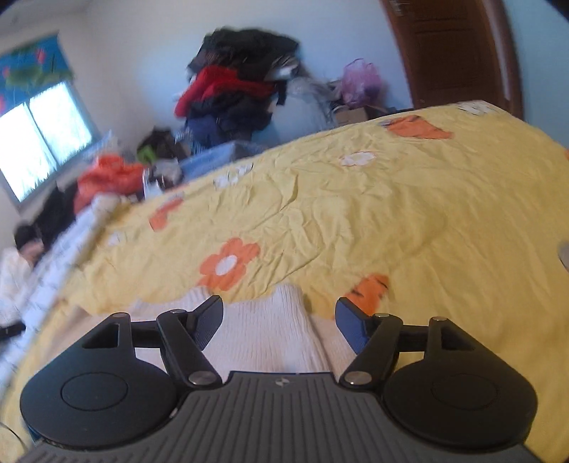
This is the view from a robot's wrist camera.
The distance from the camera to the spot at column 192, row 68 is 152cm.
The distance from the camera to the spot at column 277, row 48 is 156cm.
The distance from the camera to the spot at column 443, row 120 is 41cm.
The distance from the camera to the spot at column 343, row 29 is 150cm.
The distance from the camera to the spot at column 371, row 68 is 147cm.
